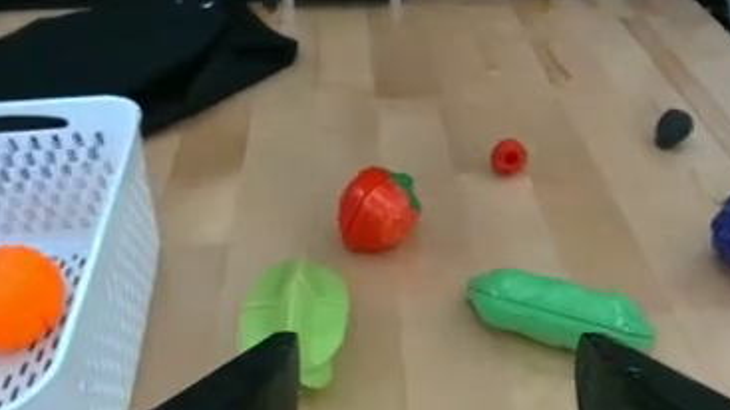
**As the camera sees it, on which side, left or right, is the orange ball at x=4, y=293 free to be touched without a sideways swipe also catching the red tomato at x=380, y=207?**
Left

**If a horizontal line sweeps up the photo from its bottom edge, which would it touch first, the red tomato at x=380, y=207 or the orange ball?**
The orange ball

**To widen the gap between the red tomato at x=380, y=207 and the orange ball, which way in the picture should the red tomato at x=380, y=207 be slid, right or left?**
Right

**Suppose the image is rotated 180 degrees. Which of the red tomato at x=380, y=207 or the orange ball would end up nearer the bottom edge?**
The red tomato

